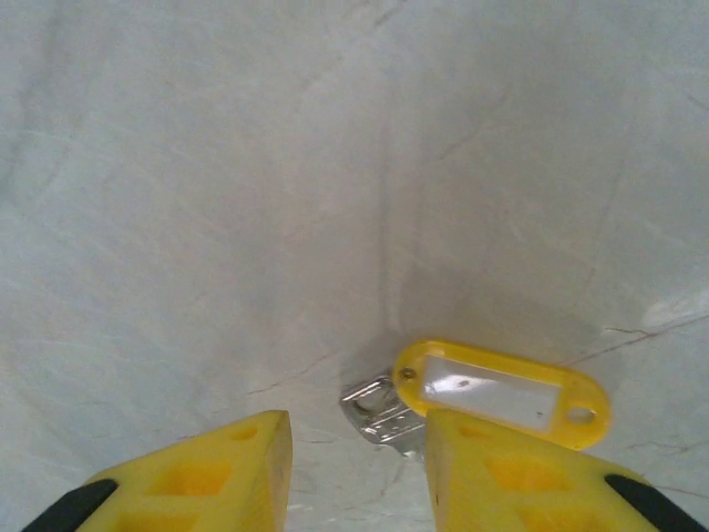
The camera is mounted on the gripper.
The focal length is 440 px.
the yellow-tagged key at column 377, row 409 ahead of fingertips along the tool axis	2 centimetres
